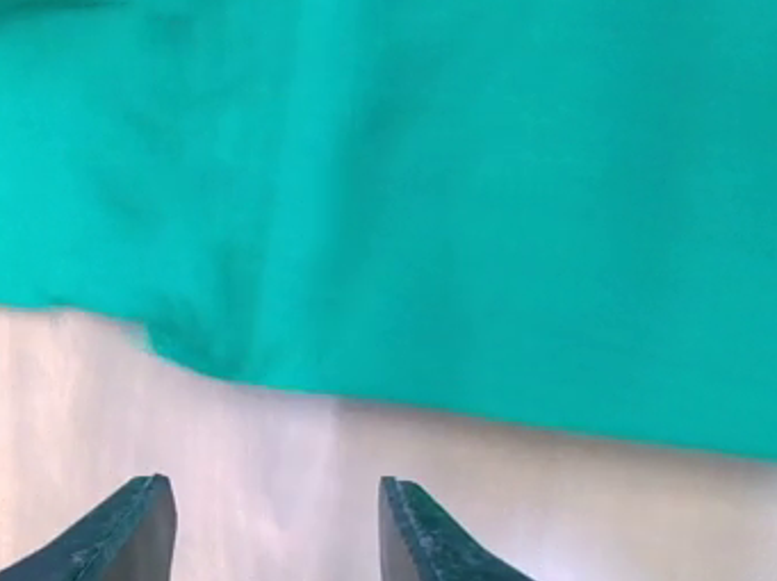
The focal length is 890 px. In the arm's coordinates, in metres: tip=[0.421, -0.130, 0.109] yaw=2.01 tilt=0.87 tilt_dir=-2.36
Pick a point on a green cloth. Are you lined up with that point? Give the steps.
Green cloth: pixel (593, 135)
Where the gripper would land if it went straight down: (413, 432)
Gap right in the image ~ 0.045 m
Gap up in the image ~ 0.068 m
Image right, in the arm's axes = (cos(yaw), sin(yaw)) = (cos(2.01), sin(2.01)) = (-0.425, 0.905)
Image up, in the arm's axes = (-sin(yaw), cos(yaw)) = (-0.905, -0.425)
Move = gap right * image right + gap up * image up = 0.045 * (-0.425, 0.905) + 0.068 * (-0.905, -0.425) = (-0.081, 0.012) m
Goal = tip + move = (0.421, -0.130) + (-0.081, 0.012) = (0.340, -0.118) m
Distance to move = sqrt((-0.081)**2 + 0.012**2) = 0.082 m
Lined up (within 0.02 m)? 0.082 >= 0.02, so no
